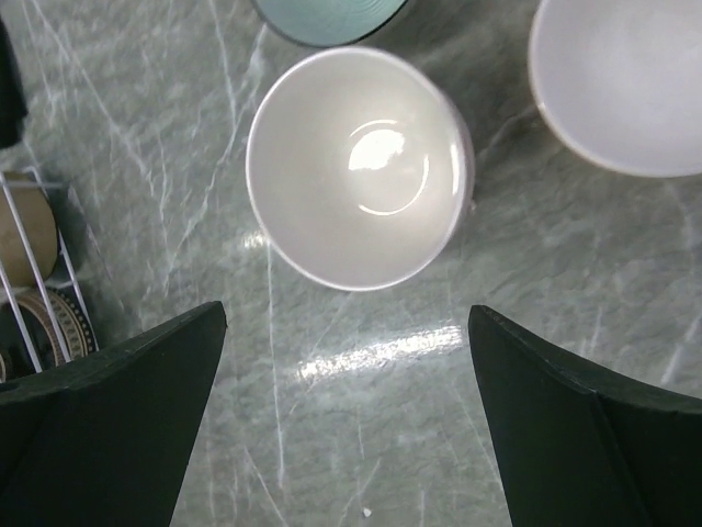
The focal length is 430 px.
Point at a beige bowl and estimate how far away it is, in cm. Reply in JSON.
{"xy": [357, 165], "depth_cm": 25.8}
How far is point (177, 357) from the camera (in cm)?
11.4
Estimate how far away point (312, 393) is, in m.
0.350
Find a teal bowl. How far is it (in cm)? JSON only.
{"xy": [330, 17], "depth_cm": 25.1}
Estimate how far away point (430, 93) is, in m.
0.181
